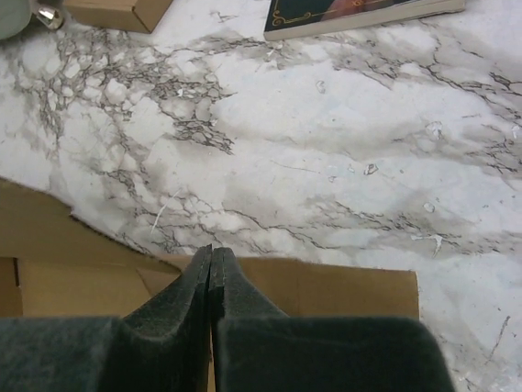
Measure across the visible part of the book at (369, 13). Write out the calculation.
Actual size ~ 13.2 cm
Edge pixels: (269, 13), (442, 13)
Size in the image = 442 - 269 = 173 px
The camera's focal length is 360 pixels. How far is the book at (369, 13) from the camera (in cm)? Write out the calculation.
Depth = focal length * actual size / size in the image = 360 * 13.2 / 173 = 27.5 cm
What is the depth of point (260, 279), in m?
0.174
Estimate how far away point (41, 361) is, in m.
0.032
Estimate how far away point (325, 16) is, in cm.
27.8
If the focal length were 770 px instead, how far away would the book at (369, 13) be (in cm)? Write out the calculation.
Depth = focal length * actual size / size in the image = 770 * 13.2 / 173 = 58.8 cm
